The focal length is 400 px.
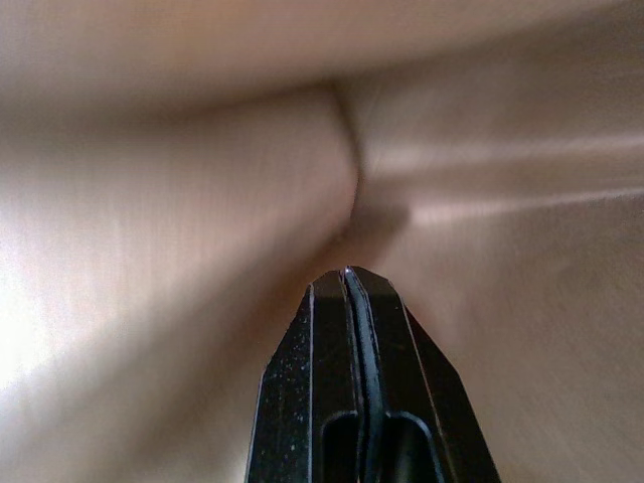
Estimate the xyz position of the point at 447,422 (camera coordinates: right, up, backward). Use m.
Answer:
(0.020, -0.029, -0.062)

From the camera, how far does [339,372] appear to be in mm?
65

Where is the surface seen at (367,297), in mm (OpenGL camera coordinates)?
(10, -11, -76)

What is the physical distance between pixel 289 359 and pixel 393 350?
1.9 cm

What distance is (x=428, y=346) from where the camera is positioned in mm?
73

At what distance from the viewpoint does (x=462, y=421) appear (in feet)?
0.203

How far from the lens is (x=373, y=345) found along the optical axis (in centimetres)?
7.1

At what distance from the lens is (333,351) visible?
0.066m

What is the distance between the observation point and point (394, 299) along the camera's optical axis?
7.7 cm

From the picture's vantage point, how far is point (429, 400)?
6.5 cm

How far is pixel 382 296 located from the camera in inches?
2.94

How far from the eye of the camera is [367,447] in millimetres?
63

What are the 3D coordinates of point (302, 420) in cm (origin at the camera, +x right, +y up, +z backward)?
(-0.2, -2.6, -5.8)
